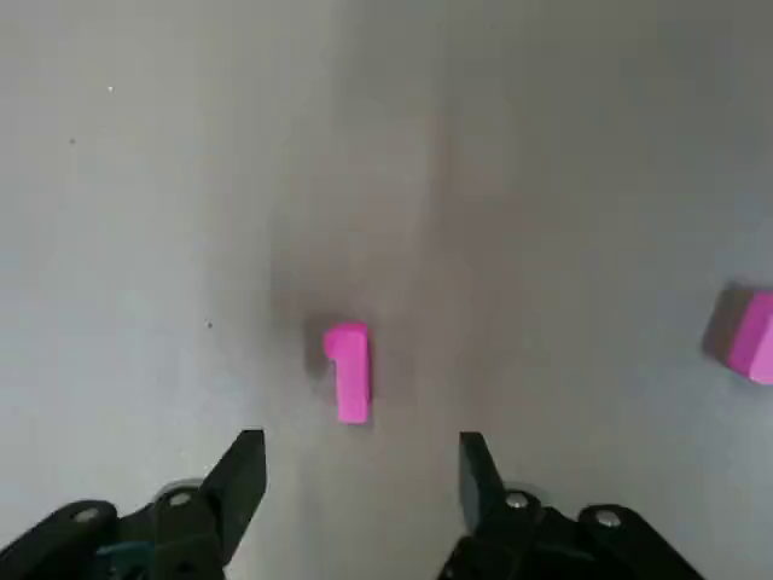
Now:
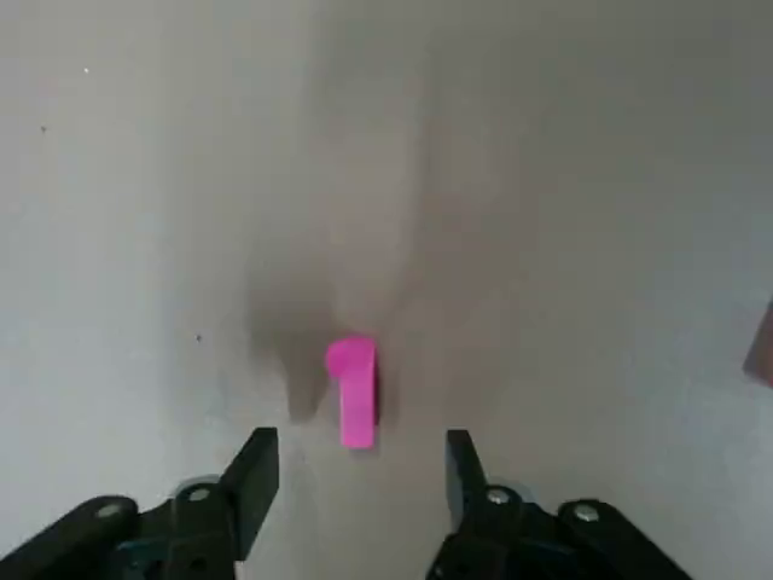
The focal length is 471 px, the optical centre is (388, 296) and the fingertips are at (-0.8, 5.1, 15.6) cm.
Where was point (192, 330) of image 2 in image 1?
[203, 318]
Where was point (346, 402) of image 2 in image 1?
[342, 383]
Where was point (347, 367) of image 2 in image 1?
[343, 351]
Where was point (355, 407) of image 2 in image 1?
[350, 387]
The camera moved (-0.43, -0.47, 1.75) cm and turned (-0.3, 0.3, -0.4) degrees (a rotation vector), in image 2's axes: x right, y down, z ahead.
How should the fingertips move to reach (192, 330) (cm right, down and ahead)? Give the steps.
Match in image 1: (203, 318)
Lens distortion: small
With the camera's turn undone = (203, 318) rotated by (0.3, -0.3, 0.4) degrees = (200, 314)
Disparity in y = 314 - 330 = -16 px
Pixels from centre = 314 - 296 = 18 px
Depth = (focal length · move down - pixels from centre · move ahead) / disparity = (471 · (-0.47) - 18 · 1.75) / (-16) = (-221.37 - 31.5) / (-16) = -252.87 / (-16) = 15.8 cm
Right of the camera = (x - centre x) · depth / focal length = (192 - 388) · 15.8 / 471 = -6.6 cm
Down from the camera = (y - centre y) · depth / focal length = (330 - 296) · 15.8 / 471 = 1.1 cm
From the fingertips = (right, down, depth) - fingertips = (-6.6, 1.1, 15.8) - (-0.8, 5.1, 15.6) = (-5.8, -4.0, 0.2) cm
Would the fingertips close on that exact spot? no
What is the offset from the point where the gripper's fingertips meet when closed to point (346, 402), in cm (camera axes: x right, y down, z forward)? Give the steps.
Match in image 1: (342, 383)
Lens distortion: small
With the camera's turn undone = (342, 383) rotated by (0.3, -0.3, 0.4) degrees = (339, 380)
Disparity in y = 380 - 402 = -22 px
Pixels from centre = 380 - 296 = 84 px
Depth = (focal length · move down - pixels from centre · move ahead) / disparity = (471 · (-0.47) - 84 · 1.75) / (-22) = (-221.37 - 147) / (-22) = -368.37 / (-22) = 16.7 cm
Right of the camera = (x - centre x) · depth / focal length = (346 - 388) · 16.7 / 471 = -1.5 cm
Down from the camera = (y - centre y) · depth / focal length = (402 - 296) · 16.7 / 471 = 3.8 cm
From the fingertips = (right, down, depth) - fingertips = (-1.5, 3.8, 16.7) - (-0.8, 5.1, 15.6) = (-0.7, -1.3, 1.1) cm
Would the fingertips close on that exact spot? maybe
